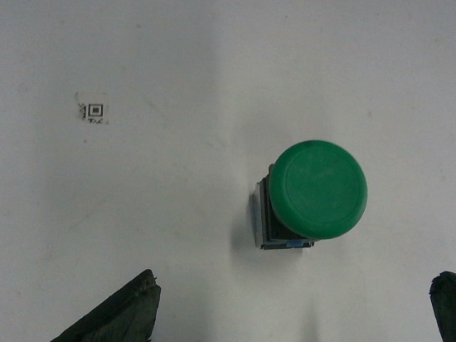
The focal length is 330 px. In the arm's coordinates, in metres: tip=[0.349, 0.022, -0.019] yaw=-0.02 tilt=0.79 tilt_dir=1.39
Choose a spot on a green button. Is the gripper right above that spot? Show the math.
Green button: at (316, 188)
Going straight down, the gripper lands at: (256, 284)
Offset right in the picture: about 0.010 m
Offset up in the picture: about 0.032 m
Picture right, in the arm's axes = (cos(yaw), sin(yaw)) = (cos(-0.02), sin(-0.02)) = (1.000, -0.020)
Picture up, in the arm's axes = (-sin(yaw), cos(yaw)) = (0.020, 1.000)
Move = offset right * picture right + offset up * picture up = 0.010 * (1.000, -0.020) + 0.032 * (0.020, 1.000) = (0.011, 0.032) m
Target = tip + move = (0.349, 0.022) + (0.011, 0.032) = (0.360, 0.054) m
Distance to move = sqrt(0.011^2 + 0.032^2) = 0.034 m
Lined up (within 0.02 m)? 0.034 >= 0.02, so no
